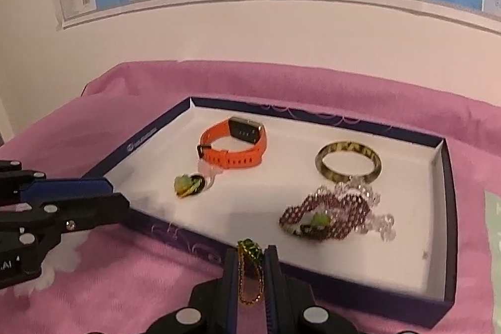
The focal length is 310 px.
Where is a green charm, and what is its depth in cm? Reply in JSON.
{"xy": [186, 185], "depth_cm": 25.8}
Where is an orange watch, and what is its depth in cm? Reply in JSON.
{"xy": [247, 131], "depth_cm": 31.3}
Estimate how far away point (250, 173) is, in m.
0.282
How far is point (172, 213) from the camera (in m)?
0.249
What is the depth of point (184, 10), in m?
0.414
